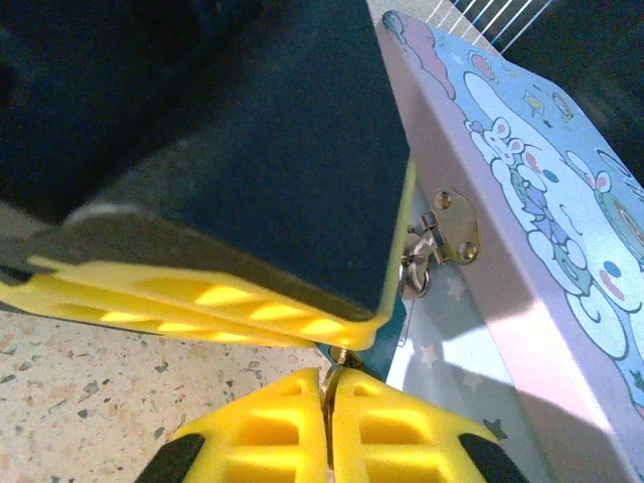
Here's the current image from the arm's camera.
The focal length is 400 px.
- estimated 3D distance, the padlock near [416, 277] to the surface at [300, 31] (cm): 7.9
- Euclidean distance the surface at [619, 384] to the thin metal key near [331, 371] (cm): 6.1
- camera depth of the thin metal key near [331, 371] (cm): 8.8
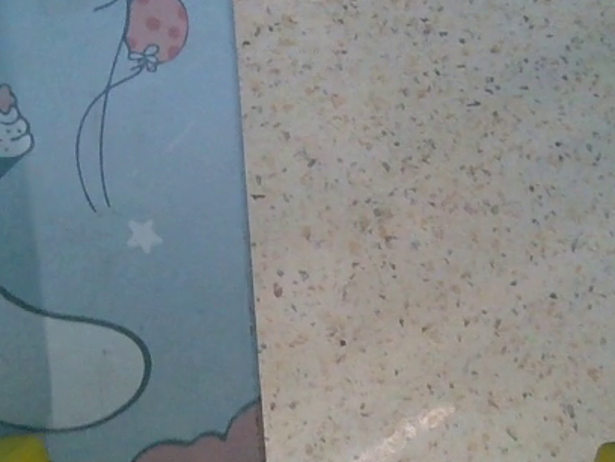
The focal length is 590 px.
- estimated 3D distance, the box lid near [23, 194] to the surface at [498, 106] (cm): 16.9
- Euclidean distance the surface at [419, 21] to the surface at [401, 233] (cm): 7.4
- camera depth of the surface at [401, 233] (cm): 19.9
